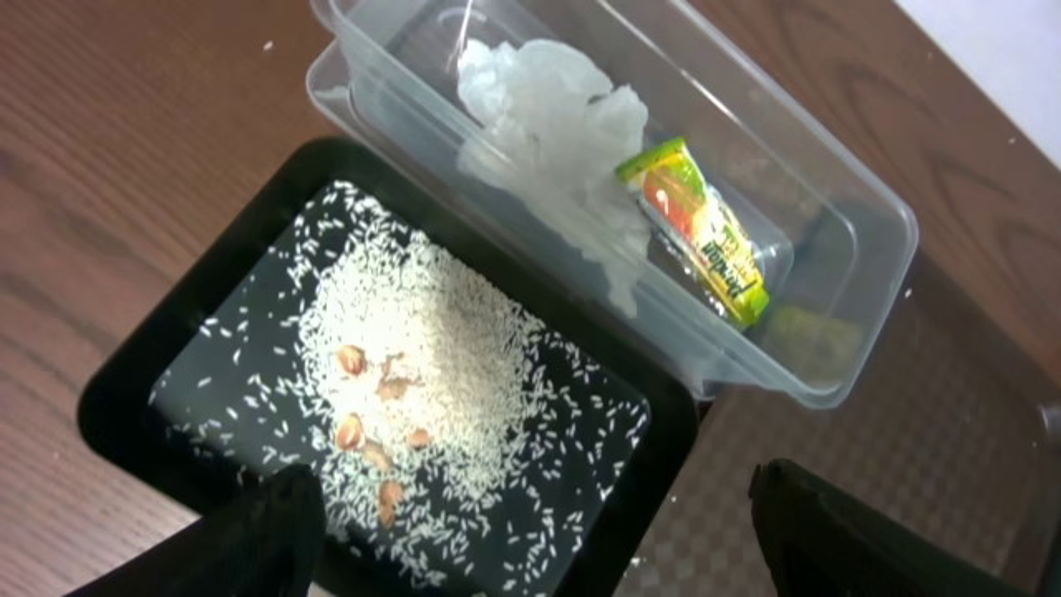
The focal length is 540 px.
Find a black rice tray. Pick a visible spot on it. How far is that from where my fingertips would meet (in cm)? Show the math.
Where the fingertips would meet: pixel (528, 490), depth ≈ 9.5 cm
Black rice tray: pixel (488, 425), depth ≈ 31.9 cm
Forward = object depth - fingertip depth = 31.9 - 9.5 = 22.4 cm
Right of the fingertips ≈ -2.6 cm
Down from the fingertips ≈ 4.0 cm
Distance = √(forward² + right² + down²) = √(22.4² + (-2.6)² + 4.0²) = 22.9 cm
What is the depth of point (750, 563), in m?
0.355
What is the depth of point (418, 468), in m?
0.305
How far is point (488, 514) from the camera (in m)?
0.312
